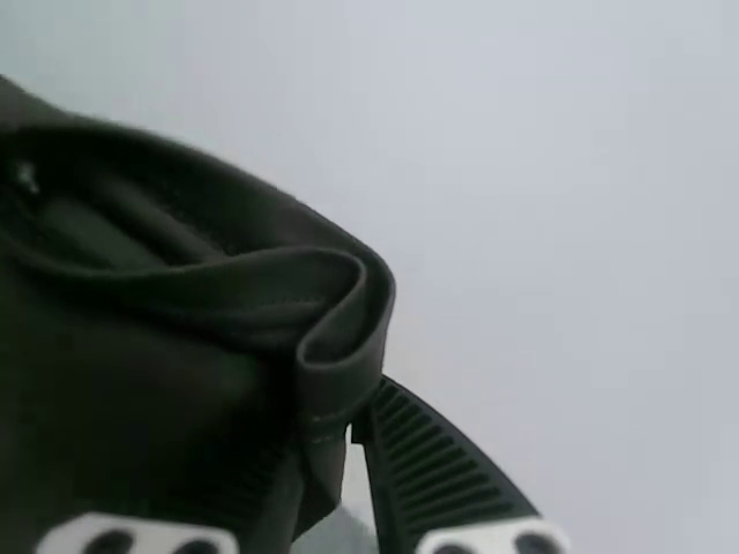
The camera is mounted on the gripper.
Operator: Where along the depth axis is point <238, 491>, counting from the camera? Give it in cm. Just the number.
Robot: 8.6
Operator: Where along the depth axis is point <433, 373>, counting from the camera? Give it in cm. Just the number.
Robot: 27.9
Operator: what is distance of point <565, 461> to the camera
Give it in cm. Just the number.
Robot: 28.8
